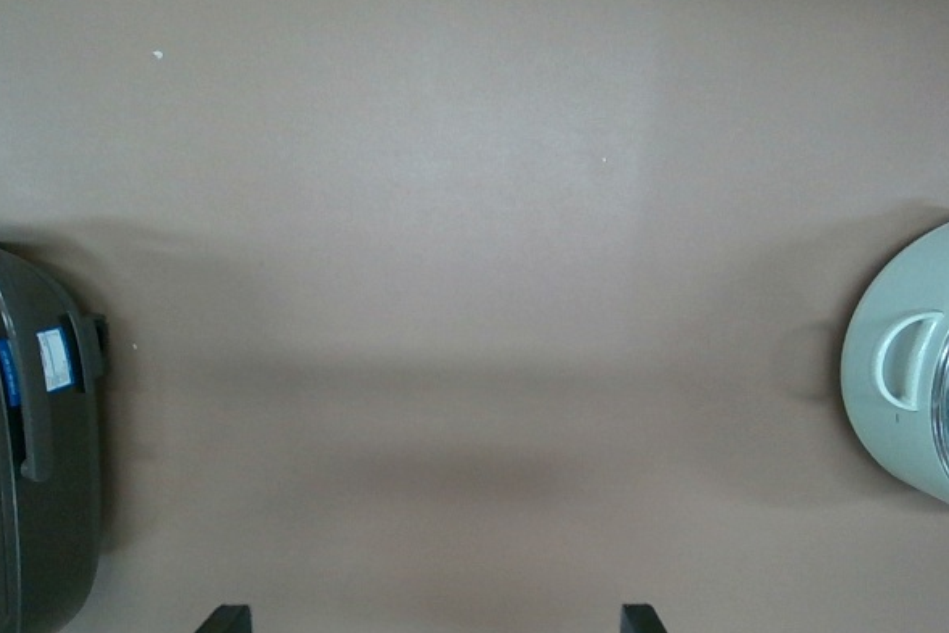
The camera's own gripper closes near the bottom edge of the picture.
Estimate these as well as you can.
Lateral shift needed to align the end effector with the black rounded cooker seen at (20,471)?
Answer:
306 millimetres left
What is the depth gap between the gripper fingertips and the black rounded cooker seen at (20,471), along the approach direction only?
Answer:
~262 millimetres
